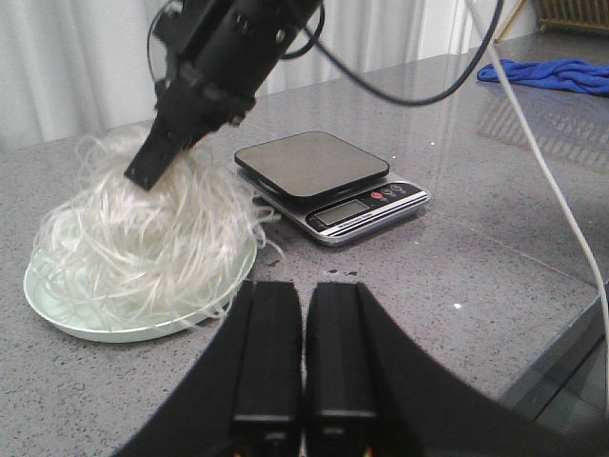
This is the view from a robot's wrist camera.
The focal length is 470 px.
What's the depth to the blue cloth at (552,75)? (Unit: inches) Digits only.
36.4
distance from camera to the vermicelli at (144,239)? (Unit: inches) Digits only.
13.0
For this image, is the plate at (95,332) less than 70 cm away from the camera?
yes
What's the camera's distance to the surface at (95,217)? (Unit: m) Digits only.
0.331
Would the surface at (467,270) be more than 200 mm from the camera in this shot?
yes
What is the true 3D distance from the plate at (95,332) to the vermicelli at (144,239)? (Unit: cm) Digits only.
6.9
